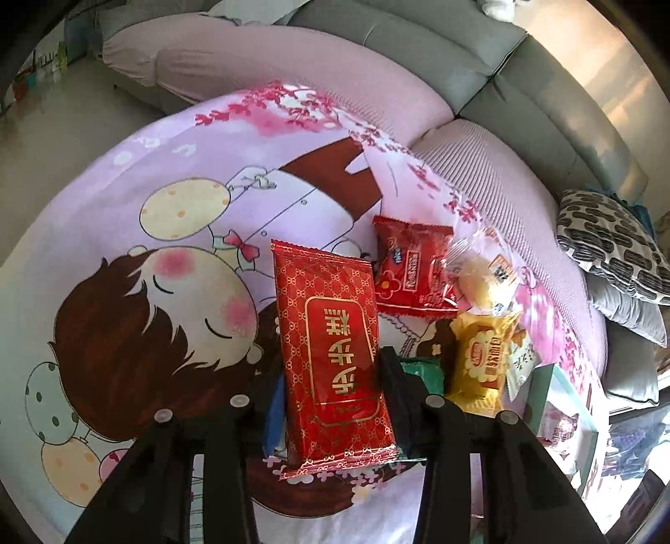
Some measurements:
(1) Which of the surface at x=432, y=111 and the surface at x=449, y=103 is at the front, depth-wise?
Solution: the surface at x=432, y=111
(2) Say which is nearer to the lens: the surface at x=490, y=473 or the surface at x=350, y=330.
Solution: the surface at x=490, y=473
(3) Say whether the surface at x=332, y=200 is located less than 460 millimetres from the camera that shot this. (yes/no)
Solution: yes
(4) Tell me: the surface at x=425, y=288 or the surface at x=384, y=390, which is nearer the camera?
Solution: the surface at x=384, y=390
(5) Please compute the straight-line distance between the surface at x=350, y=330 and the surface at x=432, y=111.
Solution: 661 millimetres
